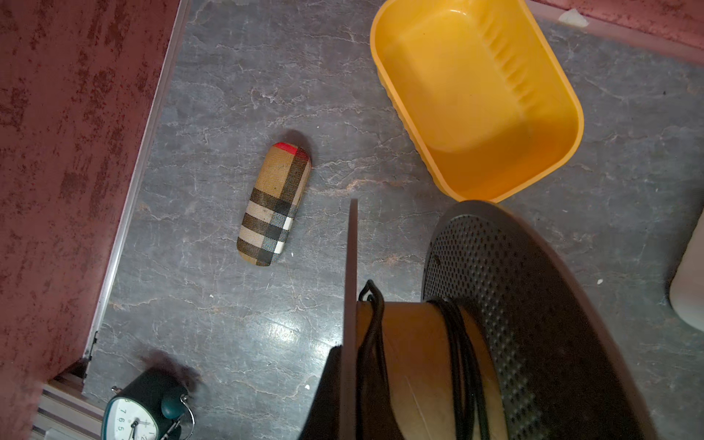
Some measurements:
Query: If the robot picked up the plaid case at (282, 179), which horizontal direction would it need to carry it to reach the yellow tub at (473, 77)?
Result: right
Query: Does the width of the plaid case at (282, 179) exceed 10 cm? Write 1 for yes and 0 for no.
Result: 0
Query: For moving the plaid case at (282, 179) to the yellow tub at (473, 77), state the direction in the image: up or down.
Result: up
